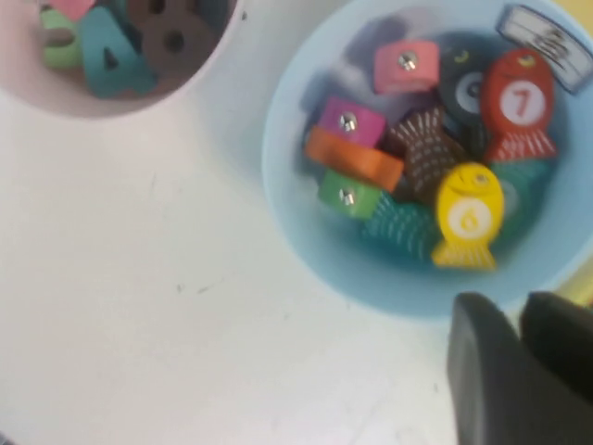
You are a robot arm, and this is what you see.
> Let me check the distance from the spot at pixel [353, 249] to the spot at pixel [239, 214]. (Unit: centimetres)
6 cm
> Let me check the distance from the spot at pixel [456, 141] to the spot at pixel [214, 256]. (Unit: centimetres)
12 cm
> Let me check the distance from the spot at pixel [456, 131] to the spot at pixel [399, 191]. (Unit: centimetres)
3 cm
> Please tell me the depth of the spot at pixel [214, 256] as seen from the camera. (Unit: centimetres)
27 cm
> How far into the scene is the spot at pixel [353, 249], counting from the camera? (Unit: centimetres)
23 cm
